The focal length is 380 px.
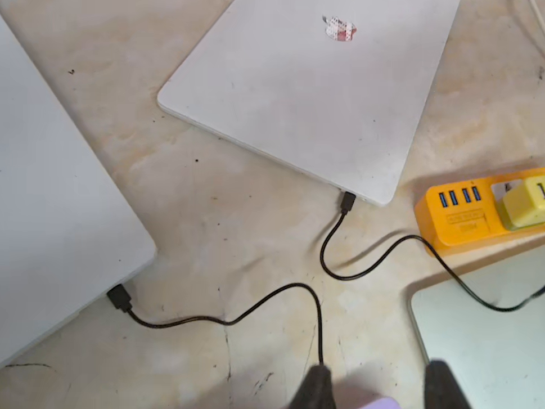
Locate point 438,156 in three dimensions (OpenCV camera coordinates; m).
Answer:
(0.157, -0.042, 0.333)

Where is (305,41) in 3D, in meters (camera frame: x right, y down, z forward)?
(0.033, -0.151, 0.366)

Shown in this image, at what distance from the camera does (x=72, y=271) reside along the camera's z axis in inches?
11.57

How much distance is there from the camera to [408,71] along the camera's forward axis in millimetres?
352

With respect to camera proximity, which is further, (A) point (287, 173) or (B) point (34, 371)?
(A) point (287, 173)

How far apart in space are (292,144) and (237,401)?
17.9 cm

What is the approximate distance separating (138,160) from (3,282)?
0.107 meters

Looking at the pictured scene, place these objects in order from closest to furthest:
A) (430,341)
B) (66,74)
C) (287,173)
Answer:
(430,341)
(287,173)
(66,74)

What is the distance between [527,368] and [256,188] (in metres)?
0.246

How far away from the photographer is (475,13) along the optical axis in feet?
1.323

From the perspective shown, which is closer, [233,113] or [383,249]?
[383,249]

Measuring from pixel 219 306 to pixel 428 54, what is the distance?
0.296 meters

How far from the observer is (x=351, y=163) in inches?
12.50

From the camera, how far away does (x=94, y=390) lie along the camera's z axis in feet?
0.918

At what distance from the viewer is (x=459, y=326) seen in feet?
0.876

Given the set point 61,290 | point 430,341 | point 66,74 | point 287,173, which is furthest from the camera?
point 66,74

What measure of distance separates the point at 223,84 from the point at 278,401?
23.8 centimetres

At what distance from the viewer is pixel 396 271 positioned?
29.6 cm

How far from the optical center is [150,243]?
0.298 meters

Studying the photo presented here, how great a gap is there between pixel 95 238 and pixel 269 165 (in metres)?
0.128

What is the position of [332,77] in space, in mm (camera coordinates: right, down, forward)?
(56, -113, 350)

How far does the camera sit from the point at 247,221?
1.033 ft

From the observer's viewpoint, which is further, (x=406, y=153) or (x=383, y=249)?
(x=406, y=153)
